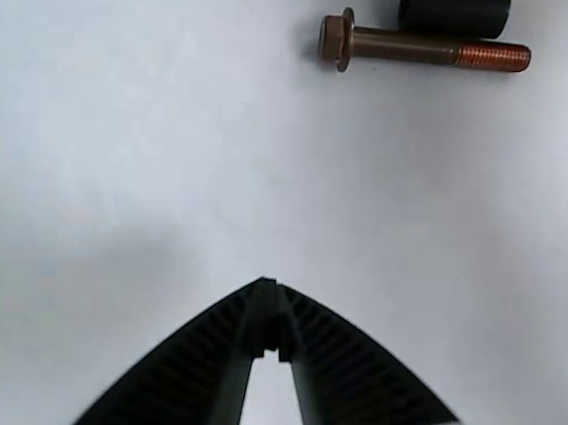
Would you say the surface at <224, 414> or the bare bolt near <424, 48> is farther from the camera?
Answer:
The bare bolt near <424, 48>
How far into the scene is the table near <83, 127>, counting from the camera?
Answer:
Roughly 17.1 centimetres
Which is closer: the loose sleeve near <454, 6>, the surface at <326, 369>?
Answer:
The surface at <326, 369>
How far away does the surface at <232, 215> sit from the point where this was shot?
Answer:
Roughly 17.1 centimetres
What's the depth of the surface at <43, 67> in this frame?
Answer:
Roughly 17.2 centimetres
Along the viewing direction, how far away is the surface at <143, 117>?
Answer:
Roughly 17.2 centimetres
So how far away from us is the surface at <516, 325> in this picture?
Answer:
Roughly 17.1 centimetres
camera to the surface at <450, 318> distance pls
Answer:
Roughly 17.0 centimetres
